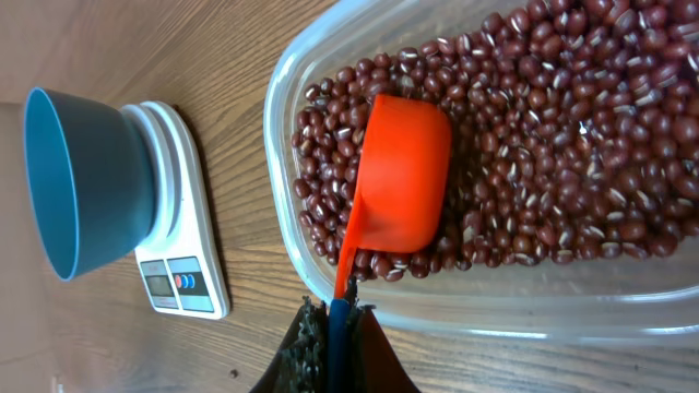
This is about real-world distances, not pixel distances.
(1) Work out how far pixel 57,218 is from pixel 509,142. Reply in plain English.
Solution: Approximately 42.8 centimeters.
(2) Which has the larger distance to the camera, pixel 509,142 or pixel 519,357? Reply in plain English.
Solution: I think pixel 519,357.
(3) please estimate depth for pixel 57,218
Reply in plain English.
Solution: Its depth is about 36.1 centimeters.
